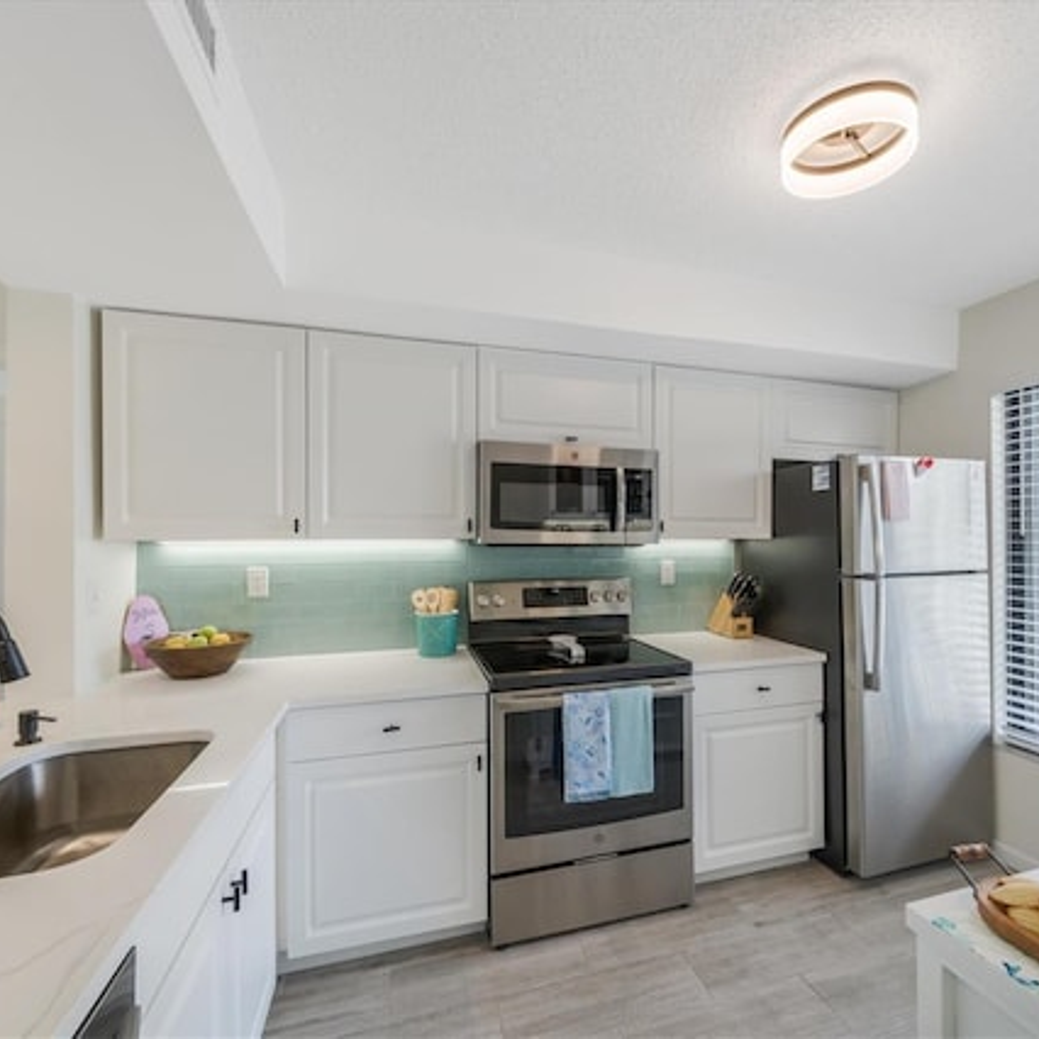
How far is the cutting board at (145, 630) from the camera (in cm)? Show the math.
Endpoints: (143, 594), (143, 670)
Physical size ≈ 27.5 cm
Size in the image = 670 - 594 = 76 px
Focal length ≈ 580 px
Distance from the camera = focal length · physical size / size in the image = 580 · 27.5 / 76 = 209.9 cm
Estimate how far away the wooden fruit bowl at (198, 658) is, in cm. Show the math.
Endpoints: (145, 647), (251, 639)
Physical size ≈ 35.8 cm
Size in the image = √((251 - 145)² + (647 - 639)²) = 106 px
Distance from the camera = focal length · physical size / size in the image = 580 · 35.8 / 106 = 195.9 cm
